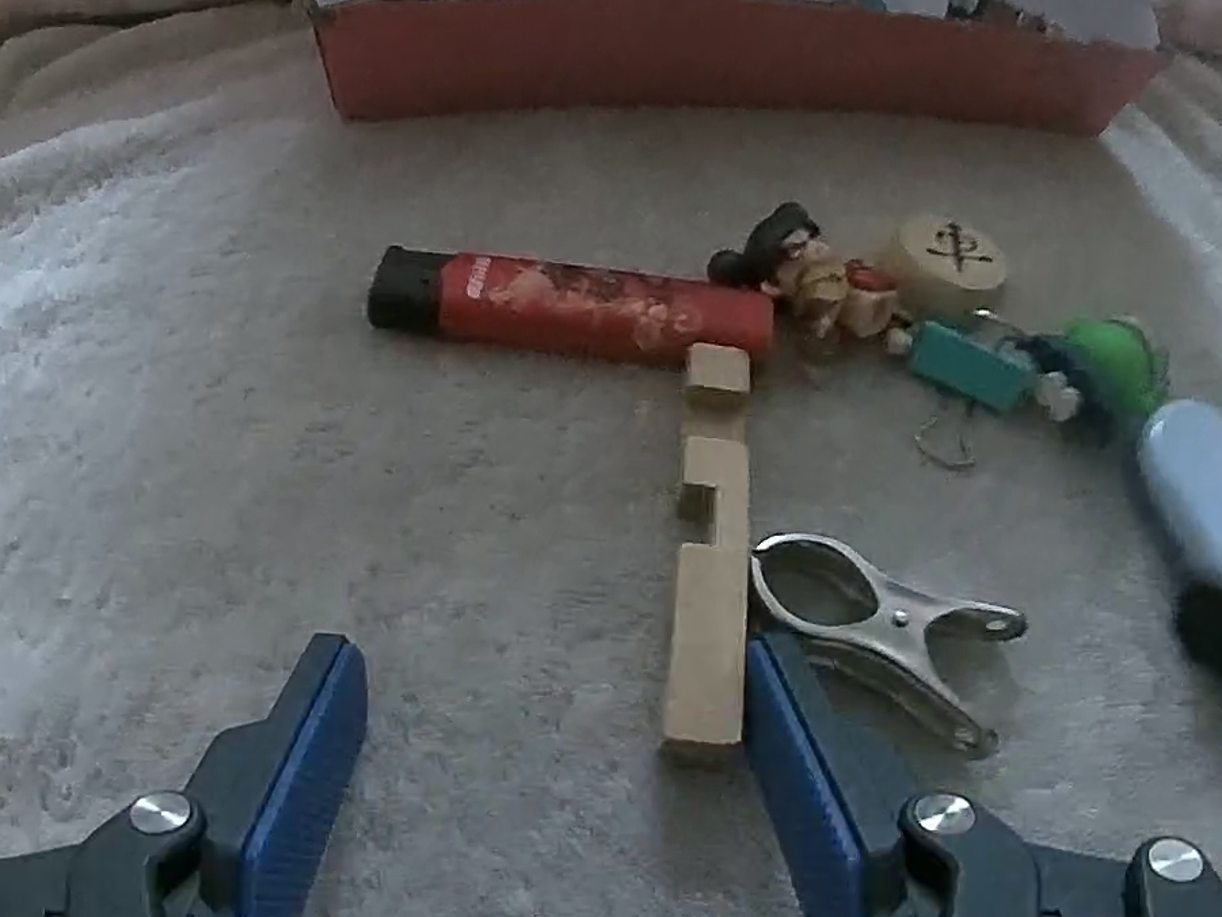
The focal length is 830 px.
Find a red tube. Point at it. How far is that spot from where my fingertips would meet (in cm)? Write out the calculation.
Where the fingertips would meet: pixel (545, 652), depth ≈ 13.1 cm
Red tube: pixel (541, 305), depth ≈ 16.3 cm
Forward = object depth − fingertip depth = 16.3 − 13.1 = 3.2 cm
Right of the fingertips ≈ -0.1 cm
Down from the fingertips ≈ -6.0 cm
Straight-line distance = √(forward² + right² + down²) = √(3.2² + (-0.1)² + (-6.0)²) = 6.8 cm
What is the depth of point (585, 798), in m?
0.117
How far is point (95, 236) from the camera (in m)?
0.193
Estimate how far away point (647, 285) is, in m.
0.166
